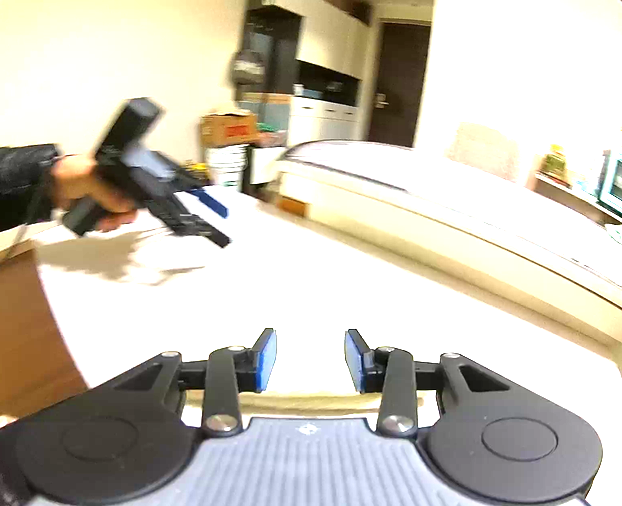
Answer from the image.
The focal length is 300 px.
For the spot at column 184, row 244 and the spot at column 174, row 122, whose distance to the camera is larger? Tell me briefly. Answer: The spot at column 174, row 122 is the farther one.
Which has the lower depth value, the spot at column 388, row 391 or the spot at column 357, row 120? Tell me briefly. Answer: Should be the spot at column 388, row 391.
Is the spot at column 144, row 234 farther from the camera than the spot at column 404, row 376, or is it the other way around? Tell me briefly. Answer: I'd go with the spot at column 144, row 234.
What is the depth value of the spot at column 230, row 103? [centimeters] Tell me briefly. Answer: 222.0 cm or so.
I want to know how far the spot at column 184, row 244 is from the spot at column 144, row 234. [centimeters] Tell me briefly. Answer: My estimate is 7.5 cm.
